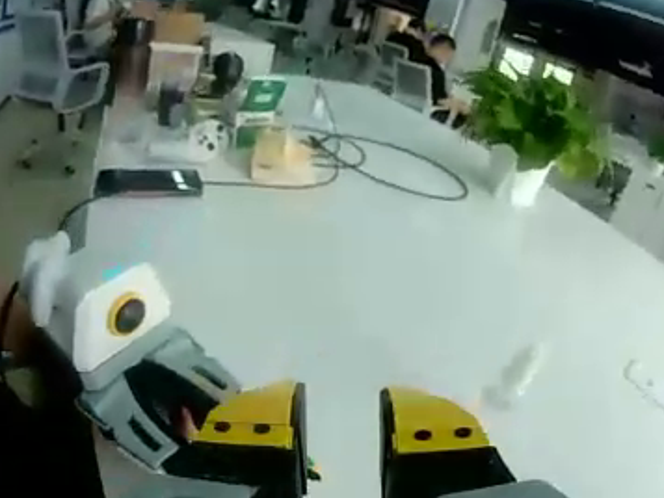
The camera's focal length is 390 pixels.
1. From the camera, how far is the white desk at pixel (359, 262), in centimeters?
51.9cm
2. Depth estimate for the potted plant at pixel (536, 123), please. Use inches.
27.7in
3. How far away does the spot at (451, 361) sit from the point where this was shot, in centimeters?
39.7cm
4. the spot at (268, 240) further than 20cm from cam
Yes
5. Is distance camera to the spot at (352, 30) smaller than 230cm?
No
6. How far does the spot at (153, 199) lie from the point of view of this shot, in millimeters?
521mm
